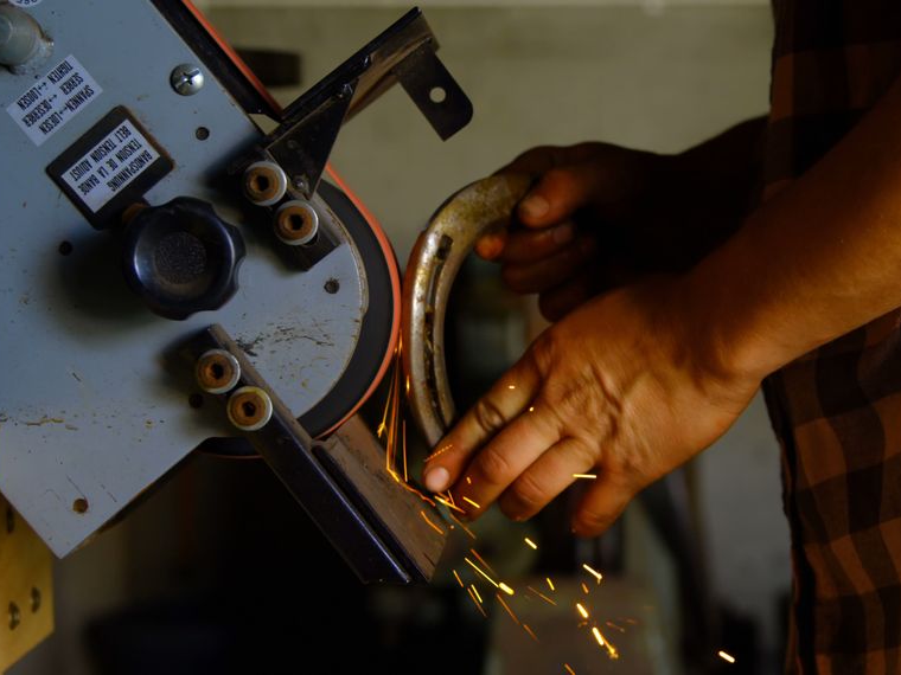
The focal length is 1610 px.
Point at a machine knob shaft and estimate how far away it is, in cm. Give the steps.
Pixel: (181, 257)
Opposite edges: (123, 231), (236, 282)
Apparent size = √((236 - 123)² + (282 - 231)²) = 124 px
Real size ≈ 6.3 cm
Distance = focal length · real size / apparent size = 1610 · 6.3 / 124 = 81.8 cm
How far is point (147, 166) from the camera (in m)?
0.832
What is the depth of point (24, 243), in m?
0.830
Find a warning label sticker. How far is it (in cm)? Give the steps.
Pixel: (110, 165)
Opposite edges: (77, 194), (144, 137)
Apparent size = √((144 - 77)² + (194 - 137)²) = 88 px
Real size ≈ 4.5 cm
Distance = focal length · real size / apparent size = 1610 · 4.5 / 88 = 82.3 cm
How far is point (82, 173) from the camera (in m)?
0.827
